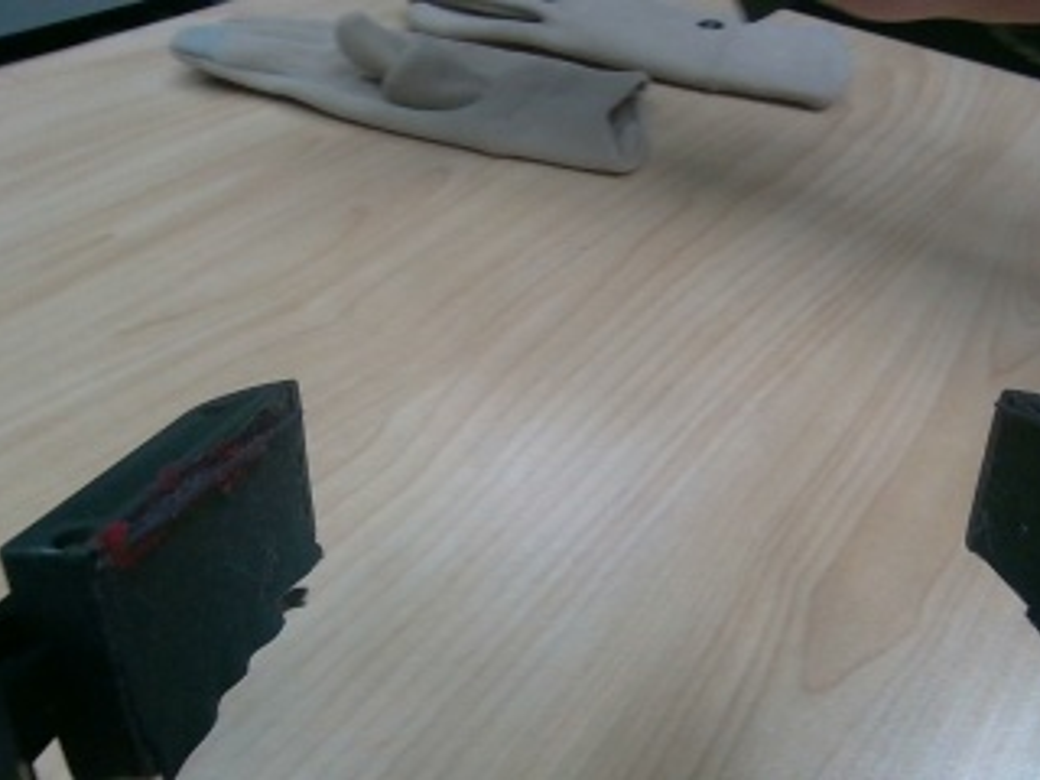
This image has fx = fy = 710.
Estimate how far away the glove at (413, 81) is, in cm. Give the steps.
Physical size ≈ 23.5 cm
Edges: (182, 32), (643, 130)
Size in the image = sqrt((643 - 182)^2 + (130 - 32)^2) = 471 px
Distance = focal length * physical size / size in the image = 710 * 23.5 / 471 = 35.4 cm
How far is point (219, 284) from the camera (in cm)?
24.8
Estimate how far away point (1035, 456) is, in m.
0.082
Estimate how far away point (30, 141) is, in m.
0.315
